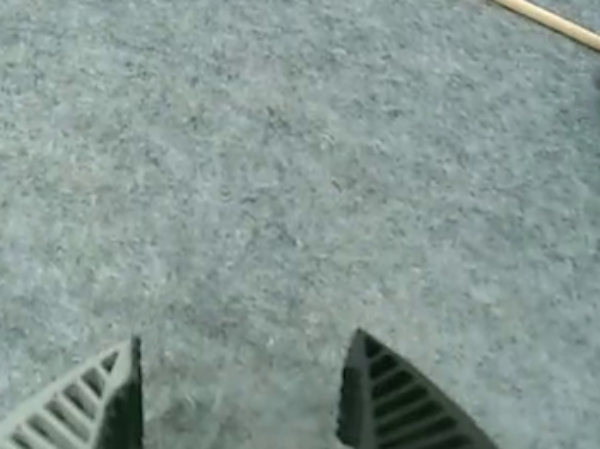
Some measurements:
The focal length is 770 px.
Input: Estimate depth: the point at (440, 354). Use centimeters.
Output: 24.0 centimeters.
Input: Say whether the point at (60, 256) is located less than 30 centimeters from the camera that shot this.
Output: Yes.
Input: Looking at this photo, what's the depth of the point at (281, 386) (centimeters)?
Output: 21.3 centimeters.
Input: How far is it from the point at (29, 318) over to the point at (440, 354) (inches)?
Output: 4.8 inches.
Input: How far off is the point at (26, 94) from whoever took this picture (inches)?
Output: 9.6 inches.
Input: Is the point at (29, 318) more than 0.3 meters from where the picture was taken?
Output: No.
